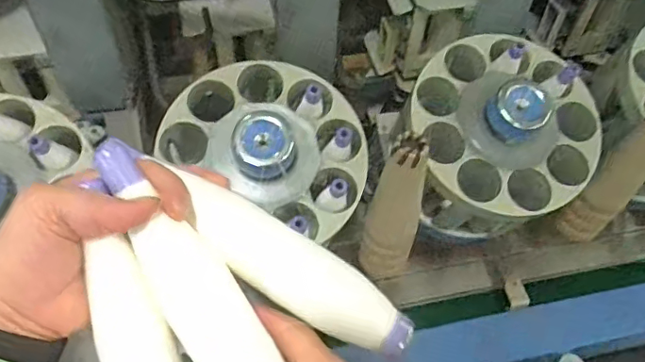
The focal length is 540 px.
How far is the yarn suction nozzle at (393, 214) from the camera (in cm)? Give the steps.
Endpoints: (414, 132), (376, 279)
True size ≈ 19.5 cm
Apparent size = √((414 − 376)² + (279 − 132)²) = 152 px
Distance = focal length × true size ÷ apparent size = 540 × 19.5 ÷ 152 = 69.3 cm
